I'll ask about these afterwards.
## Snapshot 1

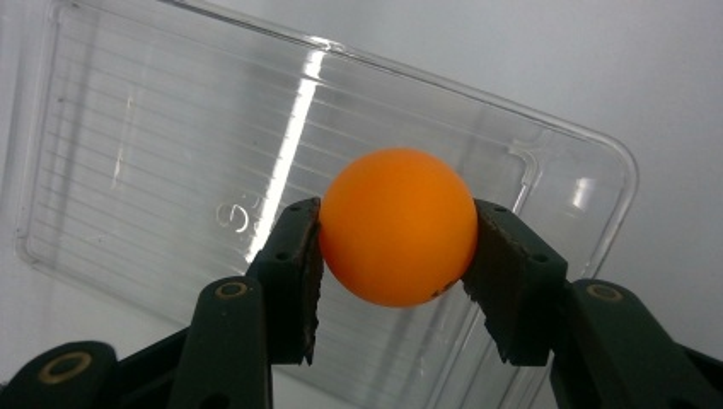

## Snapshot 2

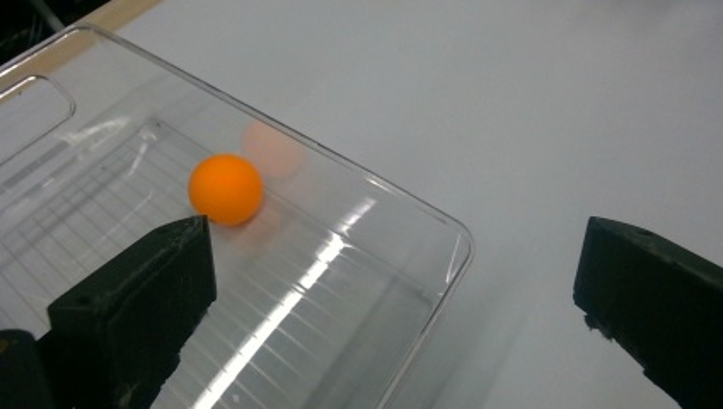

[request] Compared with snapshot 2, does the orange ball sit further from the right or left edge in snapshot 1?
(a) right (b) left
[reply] b
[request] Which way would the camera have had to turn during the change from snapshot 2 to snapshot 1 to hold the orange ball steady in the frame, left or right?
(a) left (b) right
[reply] b
